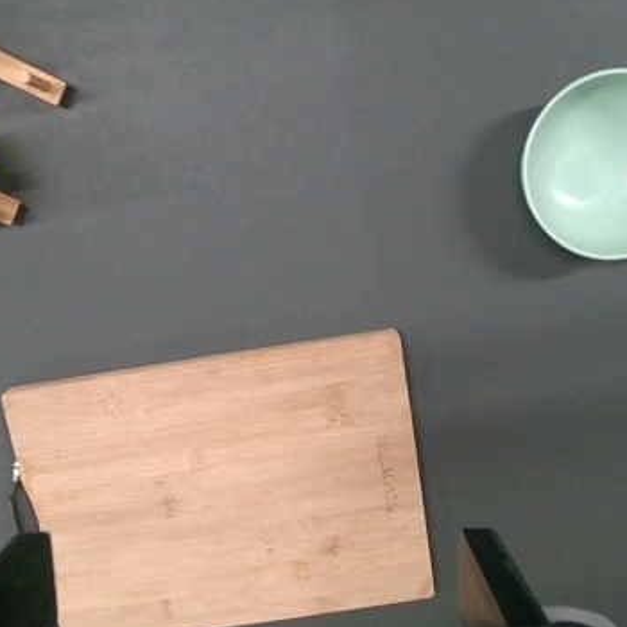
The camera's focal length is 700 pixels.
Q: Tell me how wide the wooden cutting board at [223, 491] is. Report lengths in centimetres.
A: The wooden cutting board at [223, 491]: about 32.2 centimetres.
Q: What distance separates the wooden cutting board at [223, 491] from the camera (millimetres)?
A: It's about 583 millimetres away.
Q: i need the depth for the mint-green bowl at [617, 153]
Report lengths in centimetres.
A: I'd say 53.6 centimetres.
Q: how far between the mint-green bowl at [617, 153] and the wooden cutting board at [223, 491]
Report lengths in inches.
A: I get 16.4 inches.
